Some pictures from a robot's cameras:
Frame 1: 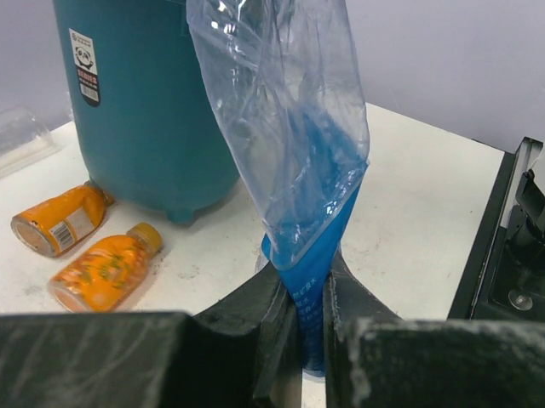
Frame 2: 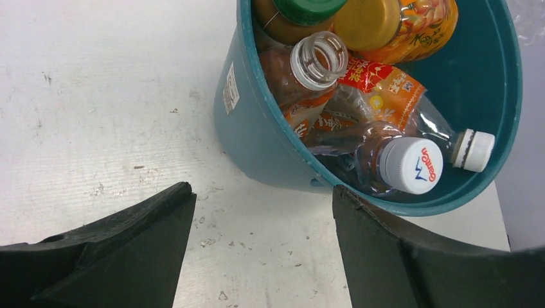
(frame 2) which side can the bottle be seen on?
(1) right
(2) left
(1)
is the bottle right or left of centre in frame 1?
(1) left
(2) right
(1)
